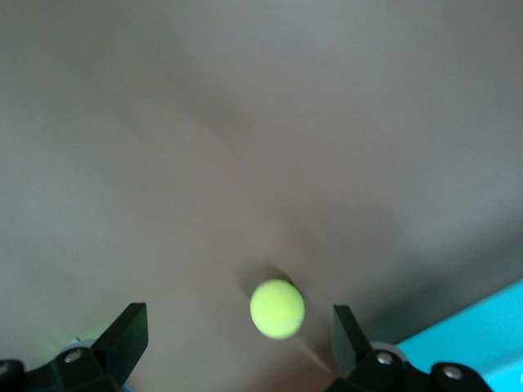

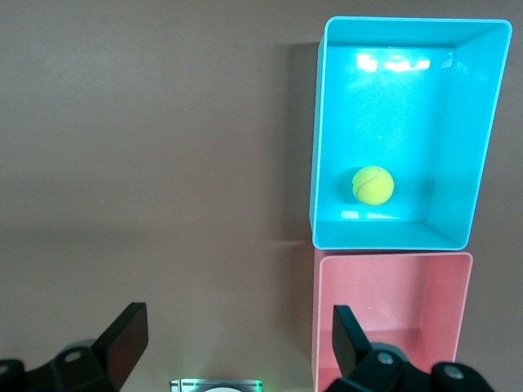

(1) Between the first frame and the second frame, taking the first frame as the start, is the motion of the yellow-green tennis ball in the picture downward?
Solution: No
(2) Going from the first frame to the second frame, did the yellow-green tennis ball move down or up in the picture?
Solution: Up
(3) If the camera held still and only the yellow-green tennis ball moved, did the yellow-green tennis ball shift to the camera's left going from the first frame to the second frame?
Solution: No
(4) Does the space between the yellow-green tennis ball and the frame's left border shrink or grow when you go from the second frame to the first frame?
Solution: Shrink
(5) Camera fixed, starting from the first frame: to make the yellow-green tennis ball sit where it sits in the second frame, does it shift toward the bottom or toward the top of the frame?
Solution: Toward the top
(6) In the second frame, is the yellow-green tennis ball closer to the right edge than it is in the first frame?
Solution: Yes
